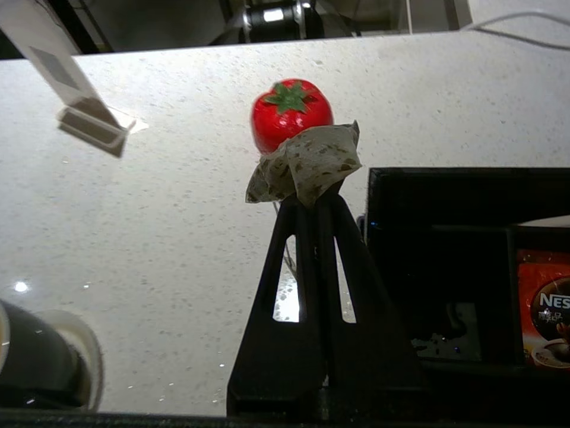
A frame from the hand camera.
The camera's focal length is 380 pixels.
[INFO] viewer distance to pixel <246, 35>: 113 centimetres
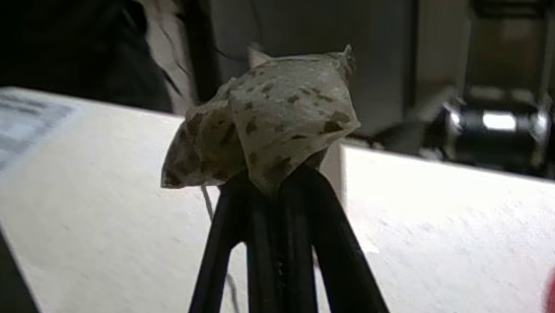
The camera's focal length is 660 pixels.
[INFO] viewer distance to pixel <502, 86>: 149 centimetres
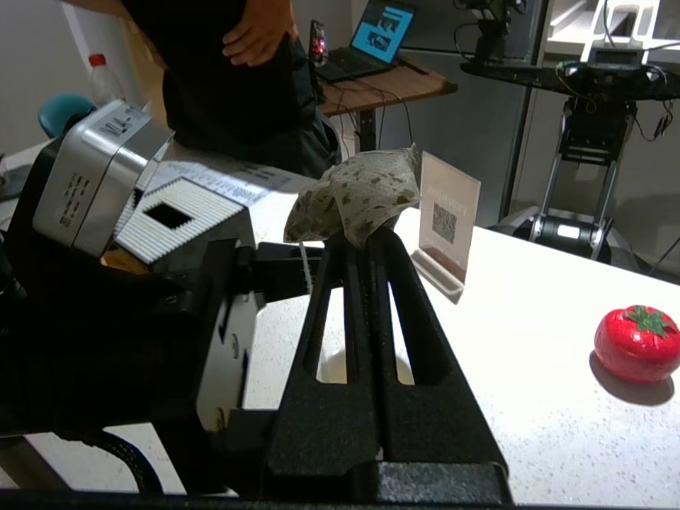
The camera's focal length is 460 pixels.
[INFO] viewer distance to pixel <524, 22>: 130 centimetres
